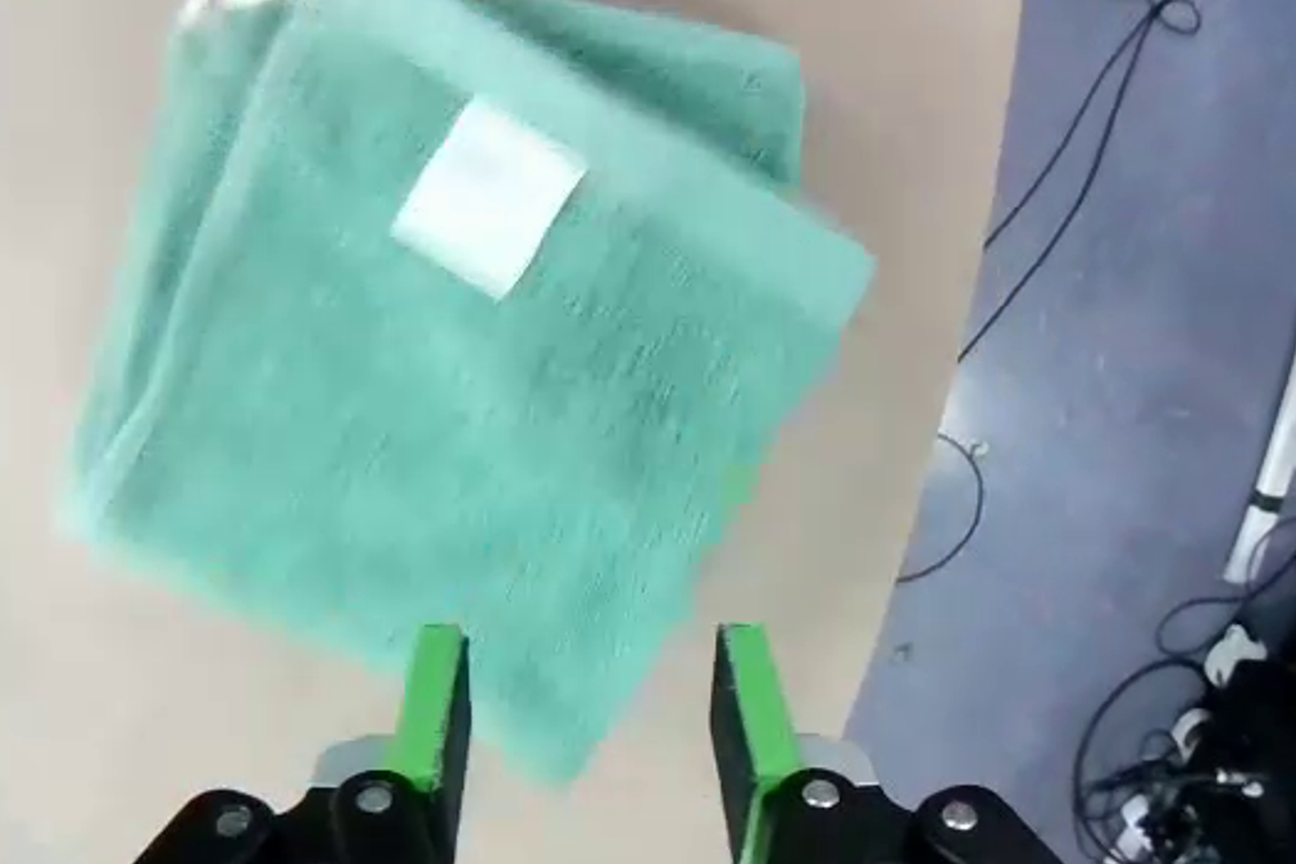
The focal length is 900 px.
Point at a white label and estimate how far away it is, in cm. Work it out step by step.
Position in the image: (485, 196)
Opposite edges: (445, 268), (530, 126)
Size in pixels = sqrt((530 - 445)^2 + (268 - 126)^2) = 165 px
Real size ≈ 3.6 cm
Distance = focal length * real size / size in pixels = 900 * 3.6 / 165 = 19.6 cm
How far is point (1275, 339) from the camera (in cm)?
102.1
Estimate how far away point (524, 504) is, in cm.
21.1
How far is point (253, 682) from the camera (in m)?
0.330
